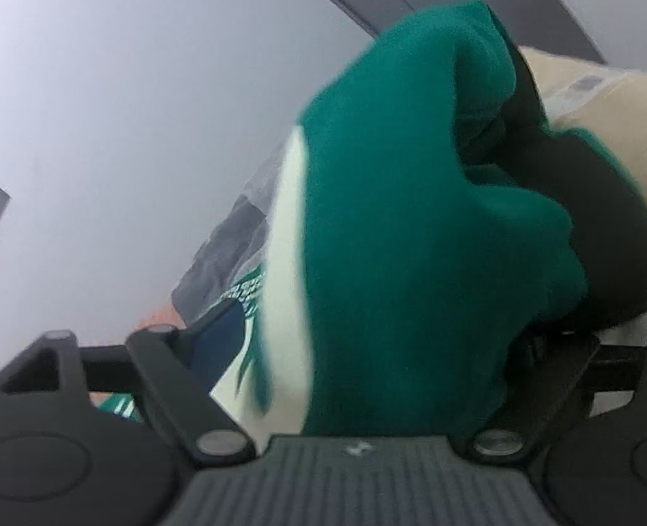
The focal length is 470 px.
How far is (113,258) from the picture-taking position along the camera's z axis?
5.383 ft

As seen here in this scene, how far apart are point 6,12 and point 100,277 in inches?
41.39

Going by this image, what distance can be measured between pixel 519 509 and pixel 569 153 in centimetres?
8.1

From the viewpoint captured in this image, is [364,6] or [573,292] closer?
[573,292]

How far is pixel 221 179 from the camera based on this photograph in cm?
164.4

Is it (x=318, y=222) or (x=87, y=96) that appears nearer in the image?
(x=318, y=222)

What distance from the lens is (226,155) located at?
1620 mm

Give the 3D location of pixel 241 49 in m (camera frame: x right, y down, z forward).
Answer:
(-0.298, -0.729, 1.501)

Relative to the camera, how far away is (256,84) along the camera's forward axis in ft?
5.11

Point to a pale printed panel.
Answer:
(285, 259)

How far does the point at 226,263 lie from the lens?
517 mm

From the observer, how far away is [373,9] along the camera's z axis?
1.39 m

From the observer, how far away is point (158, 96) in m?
1.49

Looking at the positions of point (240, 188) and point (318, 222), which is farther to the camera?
point (240, 188)

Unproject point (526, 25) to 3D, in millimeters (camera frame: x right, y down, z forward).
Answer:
(448, -520, 879)

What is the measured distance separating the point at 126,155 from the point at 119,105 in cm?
17.8

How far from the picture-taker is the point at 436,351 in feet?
0.25

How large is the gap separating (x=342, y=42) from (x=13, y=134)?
127.0 cm
